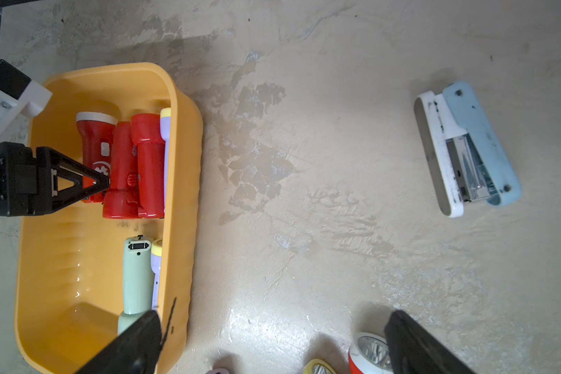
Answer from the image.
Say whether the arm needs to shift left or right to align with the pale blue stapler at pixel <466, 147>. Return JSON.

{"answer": "right"}

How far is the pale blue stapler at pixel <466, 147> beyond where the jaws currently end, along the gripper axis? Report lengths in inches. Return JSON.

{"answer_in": 5.2}

